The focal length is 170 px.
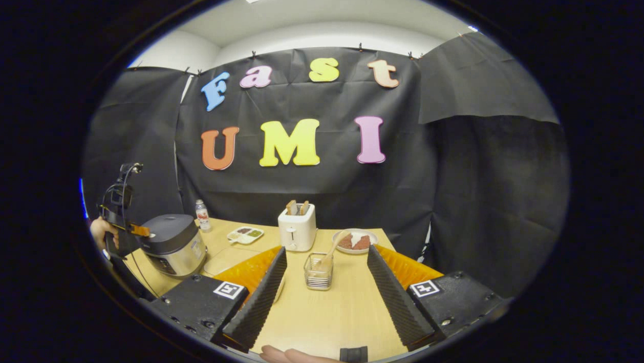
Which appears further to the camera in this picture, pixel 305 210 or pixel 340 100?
pixel 340 100

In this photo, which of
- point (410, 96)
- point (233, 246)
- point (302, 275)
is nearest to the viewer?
point (302, 275)

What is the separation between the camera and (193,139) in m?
0.876

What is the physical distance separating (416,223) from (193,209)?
1608 mm

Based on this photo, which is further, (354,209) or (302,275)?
(354,209)

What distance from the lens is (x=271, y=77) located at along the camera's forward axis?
2.877 ft

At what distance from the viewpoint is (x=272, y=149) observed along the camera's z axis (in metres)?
0.930

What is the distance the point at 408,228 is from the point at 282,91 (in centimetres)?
131.5

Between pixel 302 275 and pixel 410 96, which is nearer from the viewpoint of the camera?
pixel 302 275

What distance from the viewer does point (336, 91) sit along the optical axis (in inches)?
35.62

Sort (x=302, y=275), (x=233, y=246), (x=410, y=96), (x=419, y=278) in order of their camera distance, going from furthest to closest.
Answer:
(x=410, y=96) → (x=233, y=246) → (x=302, y=275) → (x=419, y=278)

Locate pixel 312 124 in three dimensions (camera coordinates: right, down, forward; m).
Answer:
(-0.057, -0.387, 0.928)

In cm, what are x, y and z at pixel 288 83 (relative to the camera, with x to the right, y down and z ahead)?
(-22.0, -73.7, 89.0)

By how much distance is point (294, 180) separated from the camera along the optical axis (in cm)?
94.3

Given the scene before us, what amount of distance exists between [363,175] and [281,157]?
49.3 centimetres

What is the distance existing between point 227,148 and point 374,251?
106.1 centimetres

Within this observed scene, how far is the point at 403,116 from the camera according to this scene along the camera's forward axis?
2.882ft

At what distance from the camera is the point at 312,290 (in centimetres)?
37.2

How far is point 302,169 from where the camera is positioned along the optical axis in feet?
3.099

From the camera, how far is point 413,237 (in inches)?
36.96

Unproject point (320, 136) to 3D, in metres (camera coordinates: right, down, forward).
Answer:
(-0.008, -0.302, 0.935)

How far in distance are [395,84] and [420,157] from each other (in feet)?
1.970

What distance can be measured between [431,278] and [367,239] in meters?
0.621
